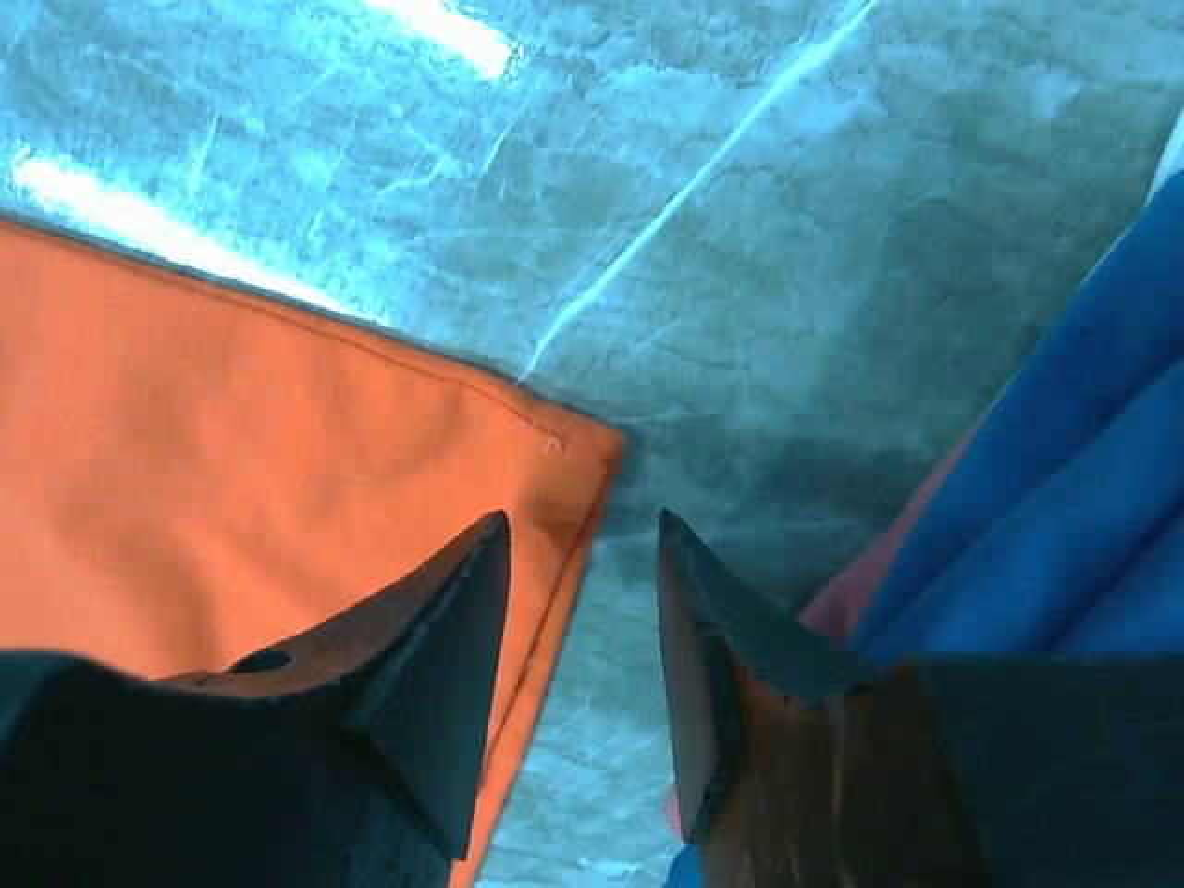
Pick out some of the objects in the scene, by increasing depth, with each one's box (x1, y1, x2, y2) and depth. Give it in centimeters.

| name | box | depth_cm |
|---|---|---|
| blue cloth | [849, 176, 1184, 662] | 9.9 |
| orange cloth | [0, 222, 623, 886] | 16.6 |

